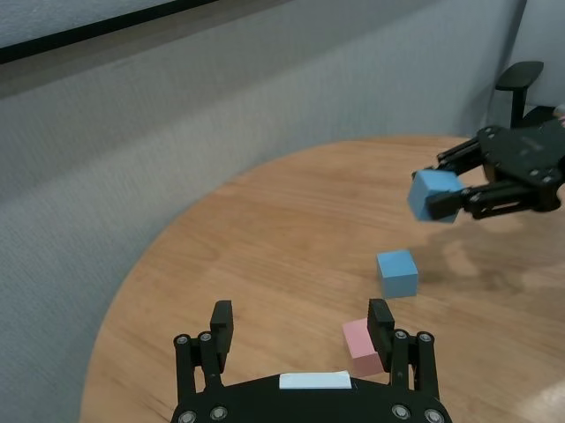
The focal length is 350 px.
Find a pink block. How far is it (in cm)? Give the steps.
Pixel: (367, 365)
Endpoints: (356, 321), (369, 374)
Span in pixels = sqrt((369 - 356)**2 + (374 - 321)**2) = 55 px
Physical span ~ 3.9 cm
Distance from the camera = focal length * physical span / span in pixels = 350 * 3.9 / 55 = 24.8 cm
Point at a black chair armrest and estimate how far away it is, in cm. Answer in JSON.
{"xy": [523, 74], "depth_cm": 100.2}
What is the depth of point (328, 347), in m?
0.289
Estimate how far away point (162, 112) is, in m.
0.429
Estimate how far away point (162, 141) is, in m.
0.442
